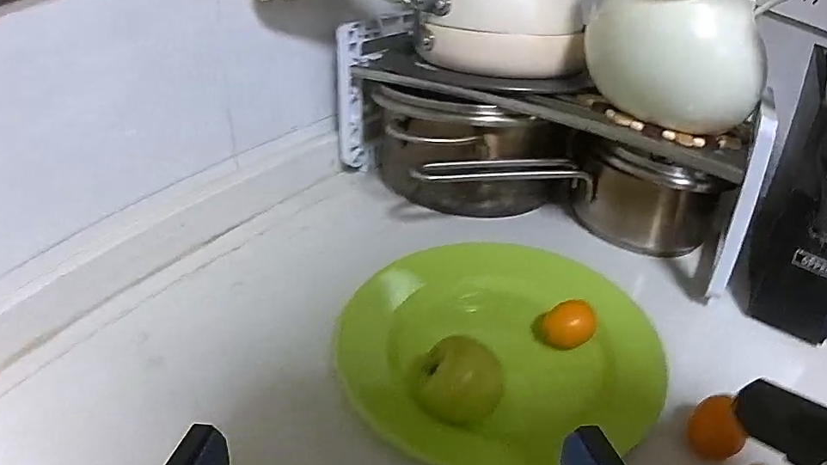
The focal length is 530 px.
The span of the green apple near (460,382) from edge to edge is 48 millimeters.
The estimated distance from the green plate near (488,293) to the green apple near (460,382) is 134 millimeters.
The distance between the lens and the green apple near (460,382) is 279 millimeters.
